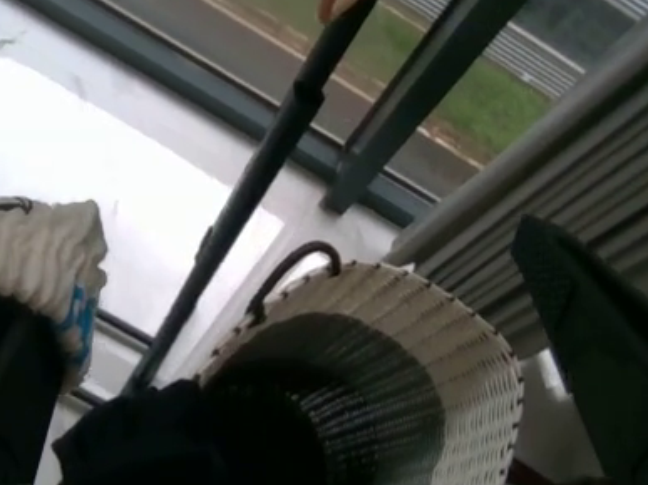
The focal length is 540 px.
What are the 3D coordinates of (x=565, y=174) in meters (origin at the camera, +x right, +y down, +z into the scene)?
(0.378, -0.107, 0.909)

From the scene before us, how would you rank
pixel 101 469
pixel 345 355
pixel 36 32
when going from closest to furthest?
pixel 101 469, pixel 345 355, pixel 36 32

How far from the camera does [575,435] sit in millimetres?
1259

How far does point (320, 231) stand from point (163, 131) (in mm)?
405

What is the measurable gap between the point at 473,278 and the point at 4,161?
0.925 meters

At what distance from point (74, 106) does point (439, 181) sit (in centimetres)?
82.6

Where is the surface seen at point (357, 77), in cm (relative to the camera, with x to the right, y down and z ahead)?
(6.8, -34.8, 116.9)

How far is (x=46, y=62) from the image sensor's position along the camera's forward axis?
110.0cm

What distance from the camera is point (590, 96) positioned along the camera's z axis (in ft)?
2.721

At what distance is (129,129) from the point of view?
1113mm

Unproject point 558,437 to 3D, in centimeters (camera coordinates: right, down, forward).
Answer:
(50.2, 42.2, 123.5)

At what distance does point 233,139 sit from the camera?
1.218m

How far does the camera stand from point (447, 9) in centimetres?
98.8

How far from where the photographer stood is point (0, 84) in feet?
3.392

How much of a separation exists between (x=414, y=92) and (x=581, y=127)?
282mm

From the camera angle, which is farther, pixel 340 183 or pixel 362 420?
pixel 340 183

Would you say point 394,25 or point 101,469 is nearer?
point 101,469

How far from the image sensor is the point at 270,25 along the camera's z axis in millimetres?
1123

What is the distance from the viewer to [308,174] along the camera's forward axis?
126.2 cm

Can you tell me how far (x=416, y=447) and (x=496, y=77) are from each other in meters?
0.709

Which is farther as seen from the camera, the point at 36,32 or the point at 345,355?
the point at 36,32

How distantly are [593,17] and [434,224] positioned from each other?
43.8 centimetres

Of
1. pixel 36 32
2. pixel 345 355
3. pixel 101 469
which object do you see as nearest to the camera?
pixel 101 469
